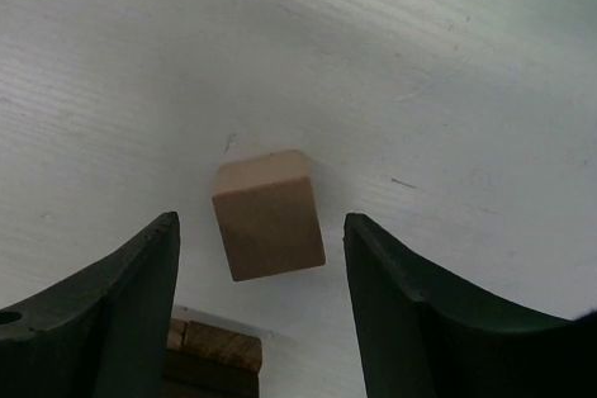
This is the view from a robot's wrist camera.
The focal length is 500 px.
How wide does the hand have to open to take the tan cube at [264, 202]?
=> 2.9 centimetres.
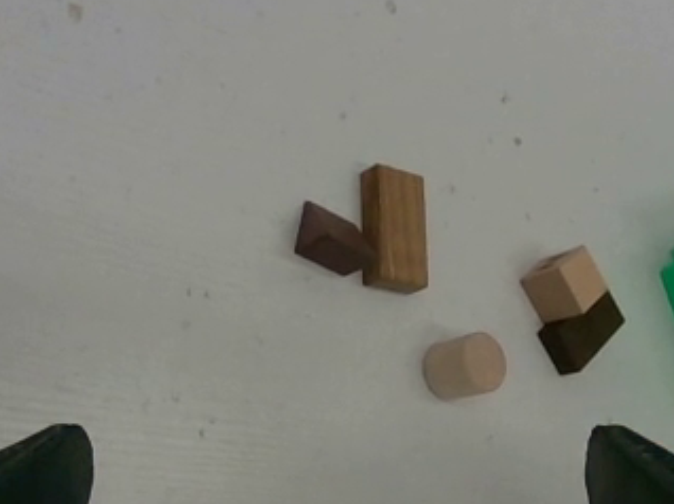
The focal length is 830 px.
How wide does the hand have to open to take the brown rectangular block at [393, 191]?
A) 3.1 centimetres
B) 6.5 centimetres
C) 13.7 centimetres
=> A
